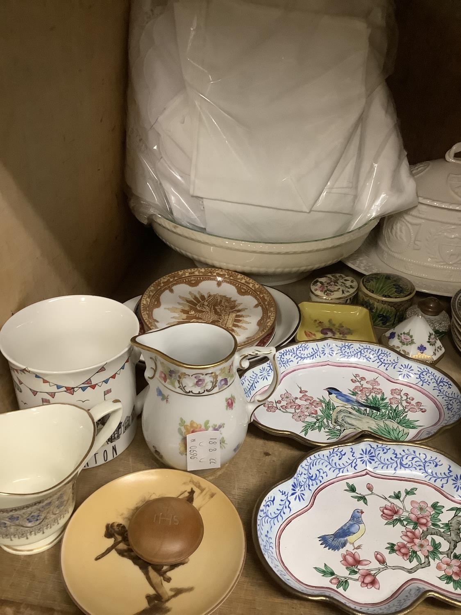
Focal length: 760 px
(1) What's the grasp width for the cream jug with floral decoration at (195, 388)?
Solution: 3.6 inches
(2) From this photo, how wide is the green and blue lidded pot at (386, 297)?
Solution: 2.1 inches
(3) Find which of the floral painted yellow dish at (334, 322) and the cream jug with floral decoration at (195, 388) lies farther from the camera.
Solution: the floral painted yellow dish
(4) Guess how far the brown and gilt decorated plate at (210, 303) is from the lens.
Solution: 28.8 inches
(5) What is the true length of the brown and gilt decorated plate at (210, 303), not its size in pixels?
Solution: 5.0 inches
